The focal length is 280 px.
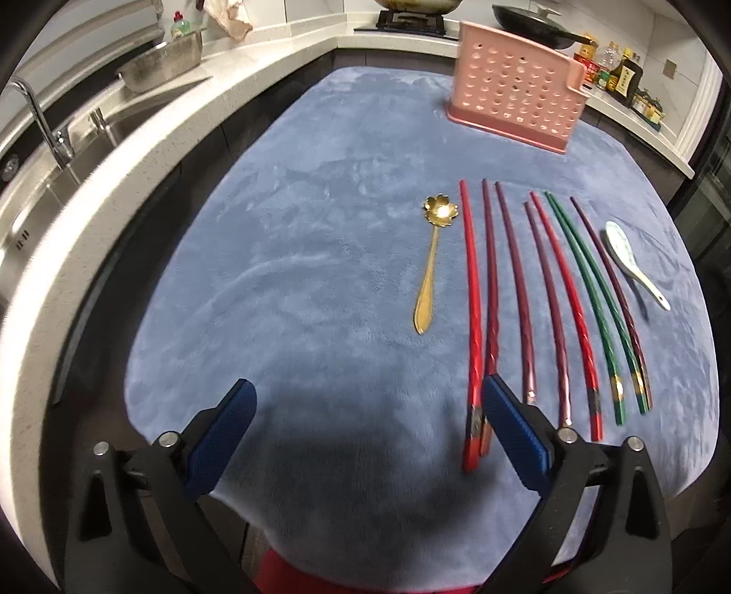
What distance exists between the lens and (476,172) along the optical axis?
9.99 inches

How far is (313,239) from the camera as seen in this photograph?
211 millimetres

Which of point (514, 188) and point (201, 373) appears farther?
point (514, 188)

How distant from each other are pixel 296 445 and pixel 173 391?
0.097m

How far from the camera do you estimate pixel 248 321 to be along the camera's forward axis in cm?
17.9

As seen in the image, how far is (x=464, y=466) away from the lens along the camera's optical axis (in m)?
0.133

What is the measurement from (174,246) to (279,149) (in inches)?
6.63

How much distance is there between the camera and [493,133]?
0.302m

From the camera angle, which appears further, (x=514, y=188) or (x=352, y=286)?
(x=514, y=188)

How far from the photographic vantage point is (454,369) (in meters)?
0.163

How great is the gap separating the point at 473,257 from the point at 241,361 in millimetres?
179

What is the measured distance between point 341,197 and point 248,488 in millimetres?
232

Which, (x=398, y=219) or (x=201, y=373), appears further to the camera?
(x=398, y=219)

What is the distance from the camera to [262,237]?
21.4cm

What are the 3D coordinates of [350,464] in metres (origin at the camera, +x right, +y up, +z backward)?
(-0.009, -0.094, -0.138)

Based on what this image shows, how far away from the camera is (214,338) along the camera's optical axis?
17.3cm

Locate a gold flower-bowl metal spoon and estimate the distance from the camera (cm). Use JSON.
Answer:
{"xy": [432, 265], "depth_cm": 19.8}

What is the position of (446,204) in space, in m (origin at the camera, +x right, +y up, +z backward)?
(0.065, 0.075, -0.214)
